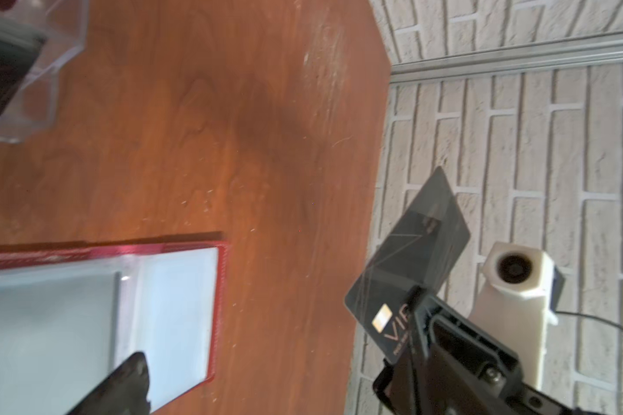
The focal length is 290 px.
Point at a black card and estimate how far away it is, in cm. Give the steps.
Location: (415, 257)
Edge pixels: (368, 333), (452, 193)
Apparent span = sqrt((452 - 368)^2 + (333 - 193)^2) = 163 px
Real span ≈ 8.3 cm
Distance = focal length * real span / apparent span = 290 * 8.3 / 163 = 14.8 cm
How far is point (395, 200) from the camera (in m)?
0.64
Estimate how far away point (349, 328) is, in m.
0.54
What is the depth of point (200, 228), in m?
0.22
